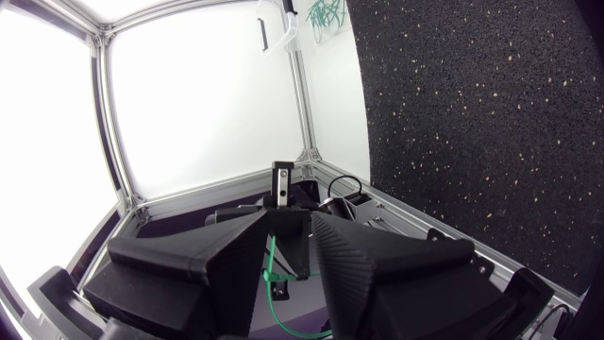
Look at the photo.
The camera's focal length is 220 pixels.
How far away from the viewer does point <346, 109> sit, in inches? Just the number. 22.7
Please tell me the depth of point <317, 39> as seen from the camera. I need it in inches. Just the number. 23.4
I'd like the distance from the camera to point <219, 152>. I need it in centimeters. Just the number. 76.6
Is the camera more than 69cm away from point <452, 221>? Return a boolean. False
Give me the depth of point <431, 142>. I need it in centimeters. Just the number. 32.1
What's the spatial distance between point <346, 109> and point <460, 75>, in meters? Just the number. 0.361
